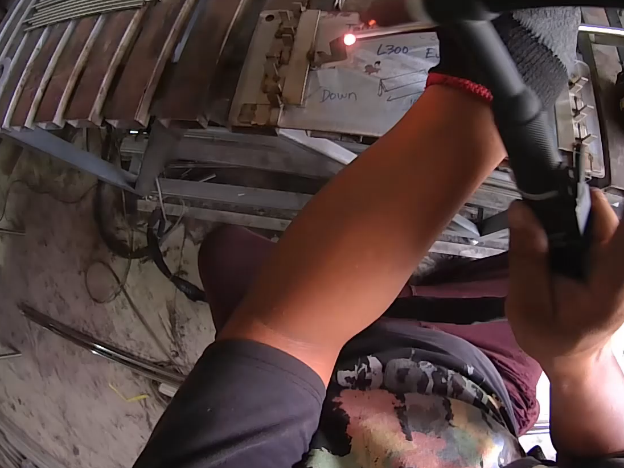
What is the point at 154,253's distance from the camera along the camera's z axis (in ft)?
3.411

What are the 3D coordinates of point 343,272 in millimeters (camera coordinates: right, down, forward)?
(20, 25, 224)

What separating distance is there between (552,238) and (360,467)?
210 millimetres

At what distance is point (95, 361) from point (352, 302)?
1460 mm

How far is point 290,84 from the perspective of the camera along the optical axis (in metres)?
0.284

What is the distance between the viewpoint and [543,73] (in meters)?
0.154

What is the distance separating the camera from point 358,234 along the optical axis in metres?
0.213

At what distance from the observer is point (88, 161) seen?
931 mm

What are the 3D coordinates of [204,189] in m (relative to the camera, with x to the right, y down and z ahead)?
(-0.380, -0.153, 1.185)

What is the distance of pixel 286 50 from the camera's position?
294 mm

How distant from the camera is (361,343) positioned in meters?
0.418

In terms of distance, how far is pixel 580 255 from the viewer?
0.163 meters

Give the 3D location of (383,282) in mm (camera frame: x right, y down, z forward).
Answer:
(47, 33, 230)

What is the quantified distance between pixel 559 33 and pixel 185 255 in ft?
4.054

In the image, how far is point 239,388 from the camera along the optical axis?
218 mm

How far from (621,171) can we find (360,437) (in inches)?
14.44
